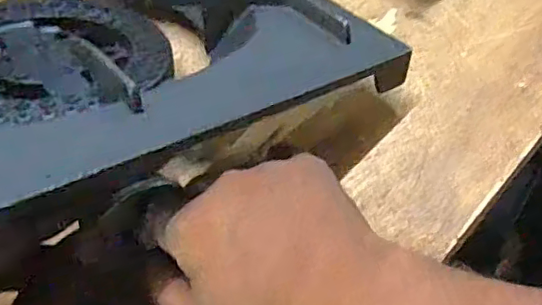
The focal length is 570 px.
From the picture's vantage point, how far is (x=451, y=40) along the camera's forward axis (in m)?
0.363

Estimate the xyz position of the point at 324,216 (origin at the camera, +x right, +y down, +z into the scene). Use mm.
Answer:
(26, 29, 264)

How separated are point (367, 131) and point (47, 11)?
0.216m

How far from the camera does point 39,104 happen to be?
0.322m

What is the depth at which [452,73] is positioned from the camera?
34.9 cm

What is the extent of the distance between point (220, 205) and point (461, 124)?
0.155 metres

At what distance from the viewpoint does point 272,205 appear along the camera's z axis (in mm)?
257

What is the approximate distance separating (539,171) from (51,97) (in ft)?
2.329

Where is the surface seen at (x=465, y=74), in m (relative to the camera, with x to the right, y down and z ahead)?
(0.125, -0.049, 0.346)

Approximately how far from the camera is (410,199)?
0.311 metres

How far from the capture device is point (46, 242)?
29.4 centimetres

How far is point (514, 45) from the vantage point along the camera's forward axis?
1.137ft

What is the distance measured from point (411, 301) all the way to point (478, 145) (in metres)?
0.115

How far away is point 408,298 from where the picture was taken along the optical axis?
0.807 feet

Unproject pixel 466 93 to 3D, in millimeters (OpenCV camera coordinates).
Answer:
(122, -36, 338)

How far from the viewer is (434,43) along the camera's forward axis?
365mm
